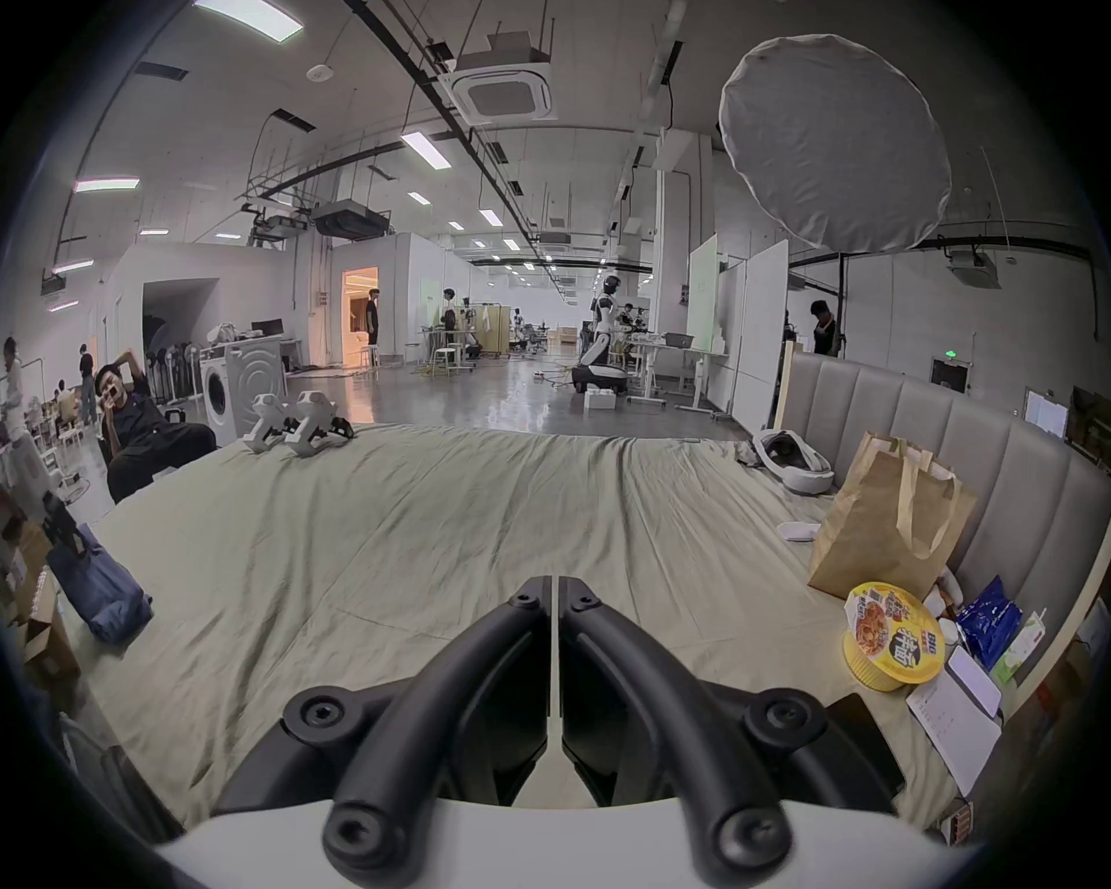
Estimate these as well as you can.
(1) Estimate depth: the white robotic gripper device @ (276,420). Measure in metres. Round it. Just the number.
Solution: 0.85
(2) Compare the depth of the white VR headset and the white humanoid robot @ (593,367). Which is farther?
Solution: white humanoid robot
